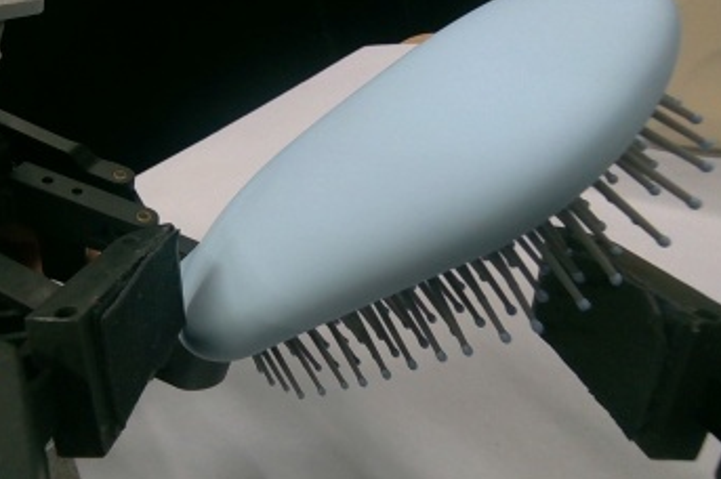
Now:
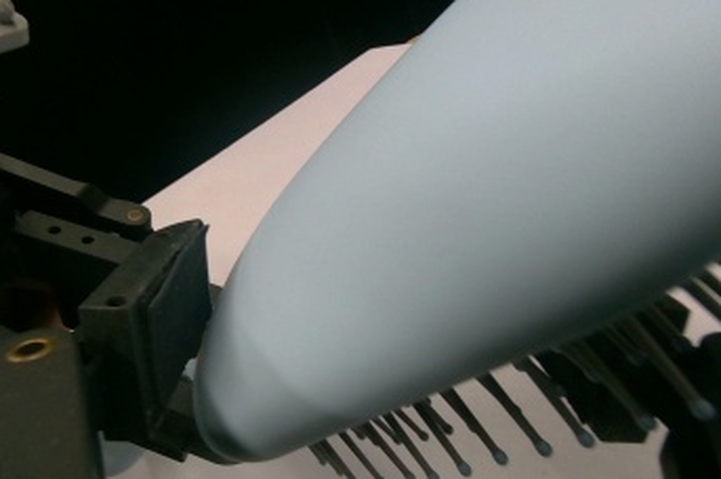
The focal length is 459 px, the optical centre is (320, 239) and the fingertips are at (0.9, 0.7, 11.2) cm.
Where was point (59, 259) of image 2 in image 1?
[49, 207]
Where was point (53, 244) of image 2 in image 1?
[45, 192]
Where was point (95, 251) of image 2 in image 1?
[83, 201]
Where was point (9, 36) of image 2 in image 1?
[27, 4]
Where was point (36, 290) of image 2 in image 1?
[28, 243]
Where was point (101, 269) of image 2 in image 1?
[87, 222]
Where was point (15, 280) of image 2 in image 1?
[8, 231]
